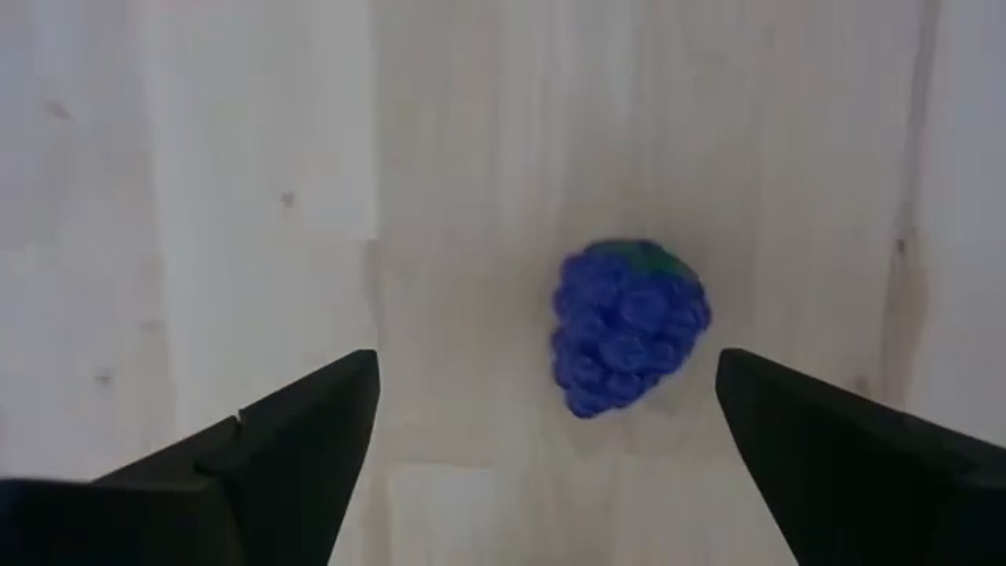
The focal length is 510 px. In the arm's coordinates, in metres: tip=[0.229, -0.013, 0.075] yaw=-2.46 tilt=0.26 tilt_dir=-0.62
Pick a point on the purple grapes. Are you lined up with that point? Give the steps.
Purple grapes: pixel (629, 321)
Where the gripper would land: (551, 327)
Offset right in the image ≈ 0.025 m
Offset up in the image ≈ 0.003 m
Image right, in the arm's axes = (cos(yaw), sin(yaw)) = (cos(-2.46), sin(-2.46)) = (-0.777, -0.630)
Image up, in the arm's axes = (-sin(yaw), cos(yaw)) = (0.630, -0.777)
Move = offset right · image right + offset up · image up = 0.025 · (-0.777, -0.630) + 0.003 · (0.630, -0.777) = (-0.018, -0.018) m
Target = tip + move = (0.229, -0.013) + (-0.018, -0.018) = (0.211, -0.031) m
Length of the move = √((-0.018)² + (-0.018)²) = 0.025 m
Lined up (within 0.02 m)? 0.025 ≥ 0.02, so no
